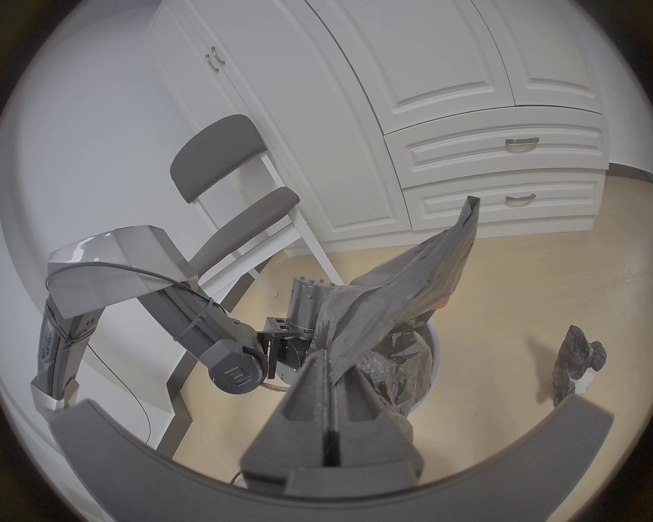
Along the optical axis, the surface at x=260, y=411 is offset behind the surface at x=464, y=131 by 0.128 m.
Of the two, the surface at x=377, y=193 and the surface at x=366, y=225, the farther is the surface at x=366, y=225.
Taking depth into account, the surface at x=243, y=114 and the surface at x=352, y=166 are 0.468 m apart.
The distance between the lens and the surface at x=352, y=166 is 0.558 m.
The image puts the surface at x=243, y=114 at a depth of 0.507 m.
The scene depth at the surface at x=265, y=124 is 0.542 m.
